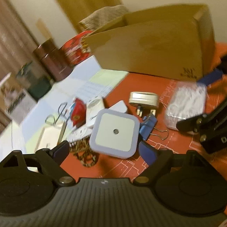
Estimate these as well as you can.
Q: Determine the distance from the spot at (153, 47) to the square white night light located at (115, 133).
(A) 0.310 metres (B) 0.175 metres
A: (B)
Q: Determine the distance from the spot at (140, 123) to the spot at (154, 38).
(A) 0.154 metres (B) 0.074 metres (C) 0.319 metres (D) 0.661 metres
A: (A)
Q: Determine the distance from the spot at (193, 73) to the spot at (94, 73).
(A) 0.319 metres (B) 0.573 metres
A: (A)
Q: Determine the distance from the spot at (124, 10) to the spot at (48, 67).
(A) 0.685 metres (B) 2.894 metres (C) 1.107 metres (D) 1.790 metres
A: (A)
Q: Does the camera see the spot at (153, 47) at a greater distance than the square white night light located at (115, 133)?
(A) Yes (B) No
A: (A)
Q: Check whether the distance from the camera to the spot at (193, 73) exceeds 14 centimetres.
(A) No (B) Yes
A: (B)
